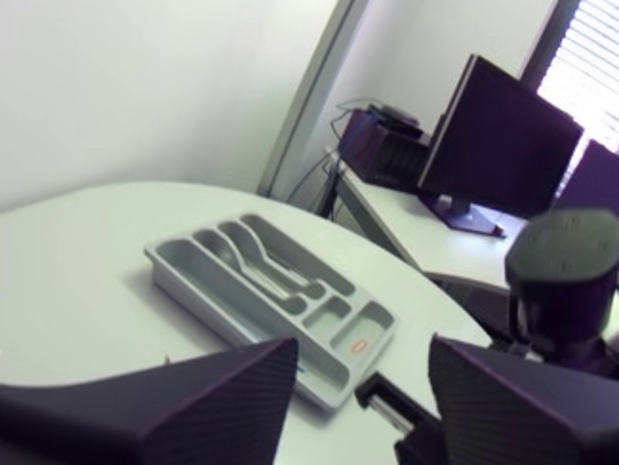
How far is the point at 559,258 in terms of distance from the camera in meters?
0.181

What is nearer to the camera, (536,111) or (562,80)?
(536,111)

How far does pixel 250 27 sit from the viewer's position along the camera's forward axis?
0.999 meters

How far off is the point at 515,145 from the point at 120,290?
1.279m

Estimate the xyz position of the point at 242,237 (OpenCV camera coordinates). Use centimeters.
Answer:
(-12.2, 0.8, 78.2)

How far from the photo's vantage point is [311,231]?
3.246 feet

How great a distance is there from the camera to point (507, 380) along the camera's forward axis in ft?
0.204

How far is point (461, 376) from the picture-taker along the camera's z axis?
8.2 centimetres

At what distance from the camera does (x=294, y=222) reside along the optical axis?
1008mm

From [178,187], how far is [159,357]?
49.9cm

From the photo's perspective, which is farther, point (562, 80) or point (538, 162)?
point (562, 80)

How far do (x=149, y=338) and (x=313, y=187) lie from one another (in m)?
1.258

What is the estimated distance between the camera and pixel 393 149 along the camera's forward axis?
4.668 ft

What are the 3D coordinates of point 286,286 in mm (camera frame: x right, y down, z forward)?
(-41, 95, 753)

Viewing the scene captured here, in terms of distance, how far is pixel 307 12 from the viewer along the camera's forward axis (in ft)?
3.868

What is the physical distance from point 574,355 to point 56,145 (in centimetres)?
81.4

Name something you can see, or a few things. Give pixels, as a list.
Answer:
- grey drawer organizer (183, 279)

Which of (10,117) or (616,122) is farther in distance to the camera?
(616,122)
